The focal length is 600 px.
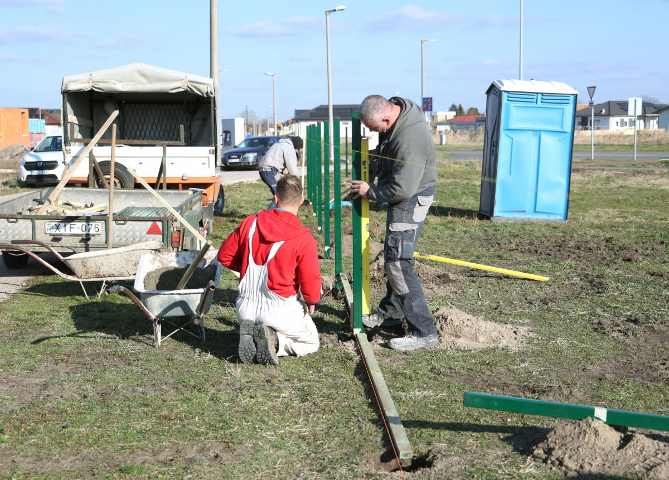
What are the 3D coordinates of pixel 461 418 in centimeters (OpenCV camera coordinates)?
(76, 107, 358)

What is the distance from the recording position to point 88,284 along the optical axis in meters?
7.20

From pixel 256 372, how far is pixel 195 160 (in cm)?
679

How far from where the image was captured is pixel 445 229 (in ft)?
35.9

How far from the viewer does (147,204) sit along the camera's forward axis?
852 centimetres

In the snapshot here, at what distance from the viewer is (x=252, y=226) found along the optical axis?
174 inches

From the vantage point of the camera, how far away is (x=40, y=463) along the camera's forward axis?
10.1 ft

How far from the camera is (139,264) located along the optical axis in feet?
16.9

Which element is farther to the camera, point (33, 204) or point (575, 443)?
point (33, 204)

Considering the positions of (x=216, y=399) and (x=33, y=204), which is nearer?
(x=216, y=399)

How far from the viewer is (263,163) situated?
11062 millimetres

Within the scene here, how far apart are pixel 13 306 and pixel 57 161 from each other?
553 inches

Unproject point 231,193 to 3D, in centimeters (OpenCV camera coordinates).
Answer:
(-303, -138, 1766)

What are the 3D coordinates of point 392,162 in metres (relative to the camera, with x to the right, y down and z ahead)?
(0.47, -0.62, 4.82)

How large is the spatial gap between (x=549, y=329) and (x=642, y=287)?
2.08 metres

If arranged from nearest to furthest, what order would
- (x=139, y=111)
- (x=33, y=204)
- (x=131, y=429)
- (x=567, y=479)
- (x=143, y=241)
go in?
1. (x=567, y=479)
2. (x=131, y=429)
3. (x=143, y=241)
4. (x=33, y=204)
5. (x=139, y=111)

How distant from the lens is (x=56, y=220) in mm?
6492

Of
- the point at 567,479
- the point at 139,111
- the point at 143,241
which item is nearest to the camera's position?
the point at 567,479

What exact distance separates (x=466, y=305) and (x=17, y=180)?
2003cm

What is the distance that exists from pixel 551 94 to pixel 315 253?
335 inches

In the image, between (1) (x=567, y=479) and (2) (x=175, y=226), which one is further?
(2) (x=175, y=226)

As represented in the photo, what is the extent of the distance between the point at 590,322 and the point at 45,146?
61.9 ft

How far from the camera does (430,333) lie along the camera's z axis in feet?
15.9
